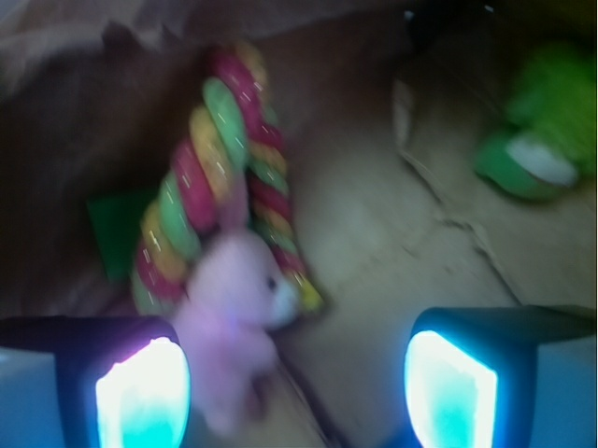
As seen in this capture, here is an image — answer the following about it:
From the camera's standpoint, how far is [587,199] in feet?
0.408

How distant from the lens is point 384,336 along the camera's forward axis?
133 mm

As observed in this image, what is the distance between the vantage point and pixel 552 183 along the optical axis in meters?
0.109

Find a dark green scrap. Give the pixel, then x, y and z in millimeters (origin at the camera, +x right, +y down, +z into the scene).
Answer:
(113, 233), at (-62, 2, 109)

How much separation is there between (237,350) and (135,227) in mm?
58

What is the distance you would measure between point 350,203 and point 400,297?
4.8cm

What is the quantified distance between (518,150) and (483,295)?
2.42 inches

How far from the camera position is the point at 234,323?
104 mm

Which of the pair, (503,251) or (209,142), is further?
(503,251)

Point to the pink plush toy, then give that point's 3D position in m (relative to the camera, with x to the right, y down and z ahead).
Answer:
(232, 322), at (-0.017, 0.032, 0.104)

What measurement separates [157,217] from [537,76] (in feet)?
0.442

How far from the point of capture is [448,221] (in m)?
0.137

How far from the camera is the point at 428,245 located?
137 mm

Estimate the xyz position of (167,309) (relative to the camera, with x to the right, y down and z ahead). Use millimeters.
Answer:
(-40, 28, 106)

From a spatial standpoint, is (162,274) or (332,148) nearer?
(162,274)

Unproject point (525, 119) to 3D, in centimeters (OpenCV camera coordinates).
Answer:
(8.6, -3.9, 10.3)

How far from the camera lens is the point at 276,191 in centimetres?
13.3

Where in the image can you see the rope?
(220, 178)

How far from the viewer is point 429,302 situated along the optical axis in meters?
0.133
